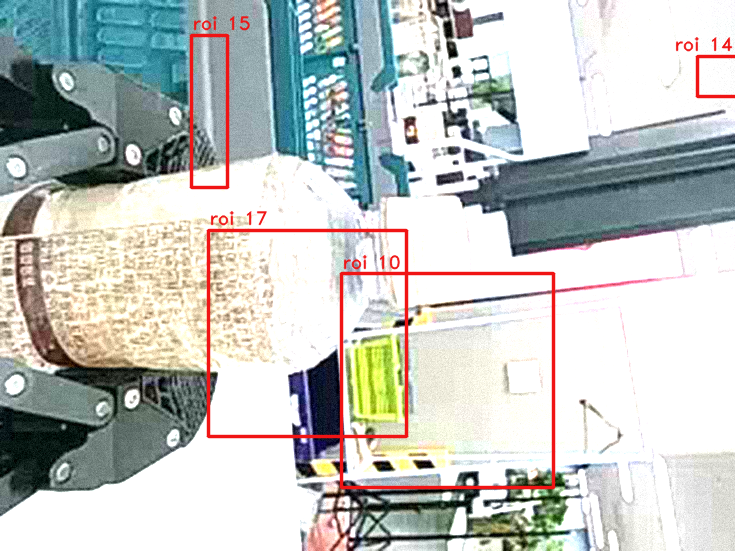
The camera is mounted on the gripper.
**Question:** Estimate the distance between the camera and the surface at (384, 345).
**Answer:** 197 cm

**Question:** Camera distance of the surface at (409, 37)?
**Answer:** 149 cm

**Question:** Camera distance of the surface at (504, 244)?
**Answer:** 216 cm

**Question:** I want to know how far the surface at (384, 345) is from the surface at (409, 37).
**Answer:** 111 cm

